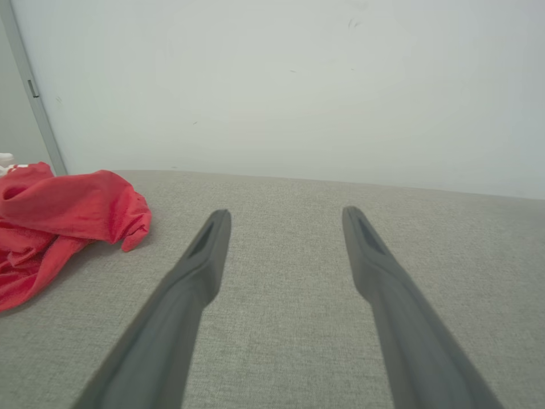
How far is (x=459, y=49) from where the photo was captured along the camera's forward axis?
49.6cm

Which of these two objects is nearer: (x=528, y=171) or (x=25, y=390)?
(x=25, y=390)

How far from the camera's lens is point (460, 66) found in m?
0.510

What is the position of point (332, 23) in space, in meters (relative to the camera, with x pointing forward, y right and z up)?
(0.506, 0.113, 0.343)

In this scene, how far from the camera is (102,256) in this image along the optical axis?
0.299 m

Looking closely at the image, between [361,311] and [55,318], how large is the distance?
25.2 cm

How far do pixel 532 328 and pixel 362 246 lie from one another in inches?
10.21

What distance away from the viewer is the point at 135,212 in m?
0.310

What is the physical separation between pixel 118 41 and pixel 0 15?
0.211m

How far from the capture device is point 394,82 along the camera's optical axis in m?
0.539

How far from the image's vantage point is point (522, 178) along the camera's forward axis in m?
0.601

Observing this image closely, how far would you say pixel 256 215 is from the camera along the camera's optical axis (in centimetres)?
36.3

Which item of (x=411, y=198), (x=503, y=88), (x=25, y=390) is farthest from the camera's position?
(x=503, y=88)

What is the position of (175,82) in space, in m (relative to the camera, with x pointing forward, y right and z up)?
(0.595, -0.201, 0.255)

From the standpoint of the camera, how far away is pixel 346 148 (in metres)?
0.616

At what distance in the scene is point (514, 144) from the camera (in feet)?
1.860

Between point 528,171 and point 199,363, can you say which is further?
point 528,171

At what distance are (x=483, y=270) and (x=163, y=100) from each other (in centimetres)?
64.2

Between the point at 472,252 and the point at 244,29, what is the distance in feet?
1.759

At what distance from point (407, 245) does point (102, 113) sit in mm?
678

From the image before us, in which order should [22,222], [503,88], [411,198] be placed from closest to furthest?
[22,222] → [411,198] → [503,88]

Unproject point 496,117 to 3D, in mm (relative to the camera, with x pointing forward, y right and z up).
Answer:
(545, 482, 187)

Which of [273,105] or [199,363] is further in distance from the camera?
[273,105]
